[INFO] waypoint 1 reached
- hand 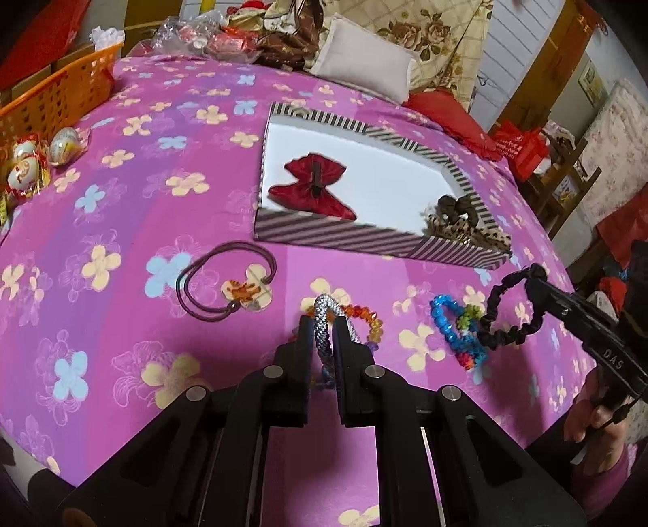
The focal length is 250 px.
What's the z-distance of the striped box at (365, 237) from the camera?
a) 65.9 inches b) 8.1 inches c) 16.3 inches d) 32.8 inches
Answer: b
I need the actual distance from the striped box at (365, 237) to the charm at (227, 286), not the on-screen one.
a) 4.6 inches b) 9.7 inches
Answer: a
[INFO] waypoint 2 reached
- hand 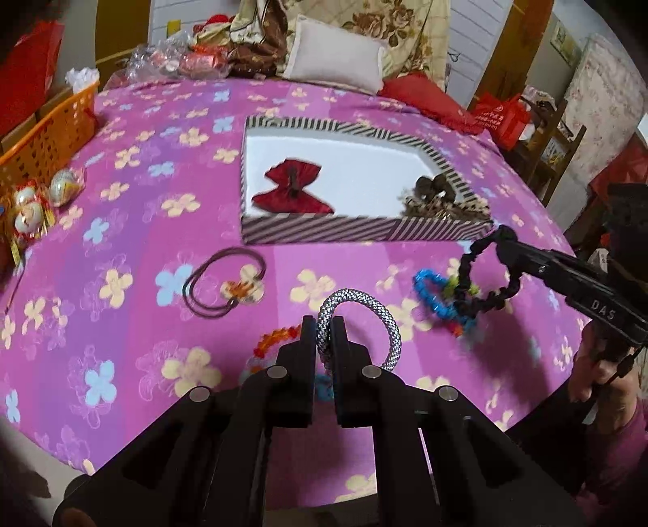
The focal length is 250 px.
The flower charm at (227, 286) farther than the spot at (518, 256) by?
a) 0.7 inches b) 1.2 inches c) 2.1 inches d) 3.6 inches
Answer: c
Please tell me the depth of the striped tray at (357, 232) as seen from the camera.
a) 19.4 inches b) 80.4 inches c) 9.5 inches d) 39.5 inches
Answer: c
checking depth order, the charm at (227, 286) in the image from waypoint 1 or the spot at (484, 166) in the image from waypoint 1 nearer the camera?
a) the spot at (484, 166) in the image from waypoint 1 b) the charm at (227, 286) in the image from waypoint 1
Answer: b
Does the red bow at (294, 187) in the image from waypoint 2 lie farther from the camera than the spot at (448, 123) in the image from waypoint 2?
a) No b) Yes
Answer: a
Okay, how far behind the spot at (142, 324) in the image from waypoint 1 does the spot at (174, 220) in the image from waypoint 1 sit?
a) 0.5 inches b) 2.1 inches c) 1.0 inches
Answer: b
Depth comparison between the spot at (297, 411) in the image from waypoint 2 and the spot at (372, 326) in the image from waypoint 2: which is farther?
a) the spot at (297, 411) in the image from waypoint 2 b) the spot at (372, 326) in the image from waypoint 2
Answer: b
